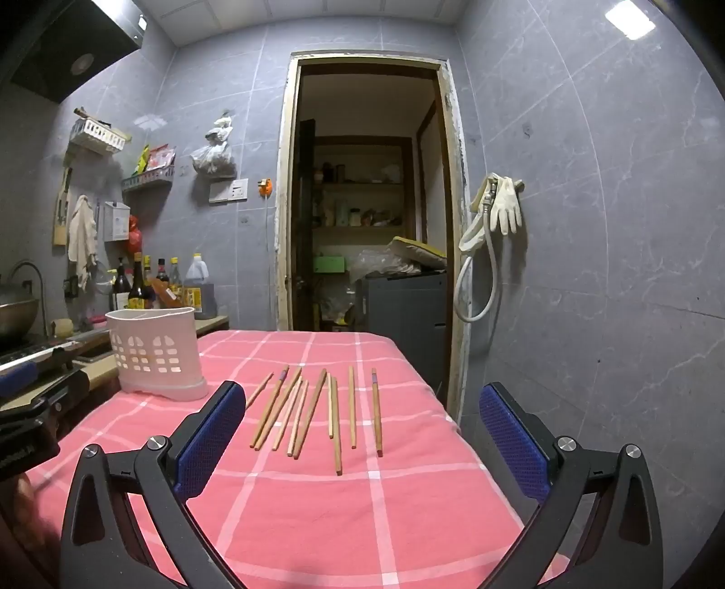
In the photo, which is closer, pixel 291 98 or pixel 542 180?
pixel 542 180

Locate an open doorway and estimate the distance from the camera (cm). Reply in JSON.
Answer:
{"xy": [372, 204], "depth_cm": 229.0}

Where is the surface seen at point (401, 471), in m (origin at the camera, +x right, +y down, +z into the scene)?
(0.037, 0.148, 0.210)

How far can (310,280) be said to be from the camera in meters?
1.883

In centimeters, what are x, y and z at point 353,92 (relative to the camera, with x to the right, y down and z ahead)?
(-4.4, -152.4, 159.7)

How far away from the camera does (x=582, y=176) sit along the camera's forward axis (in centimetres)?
47.4

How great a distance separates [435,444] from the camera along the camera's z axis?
24.9cm

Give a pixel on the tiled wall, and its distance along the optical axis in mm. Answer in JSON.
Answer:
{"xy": [589, 271], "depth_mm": 506}

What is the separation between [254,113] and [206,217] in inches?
19.59

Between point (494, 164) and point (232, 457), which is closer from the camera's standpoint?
point (232, 457)

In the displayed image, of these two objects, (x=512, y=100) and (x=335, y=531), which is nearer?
(x=335, y=531)

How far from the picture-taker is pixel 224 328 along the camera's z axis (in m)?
1.017

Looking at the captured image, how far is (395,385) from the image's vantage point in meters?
0.412

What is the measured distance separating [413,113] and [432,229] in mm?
1004

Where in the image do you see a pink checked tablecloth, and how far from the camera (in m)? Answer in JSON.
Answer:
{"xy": [316, 520], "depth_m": 0.154}

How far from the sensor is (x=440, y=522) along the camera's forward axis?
0.146 meters

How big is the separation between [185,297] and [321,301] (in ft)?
4.695

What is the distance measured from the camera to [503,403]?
8.8 centimetres

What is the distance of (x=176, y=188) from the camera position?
95.0cm

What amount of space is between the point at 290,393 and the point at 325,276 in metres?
1.935
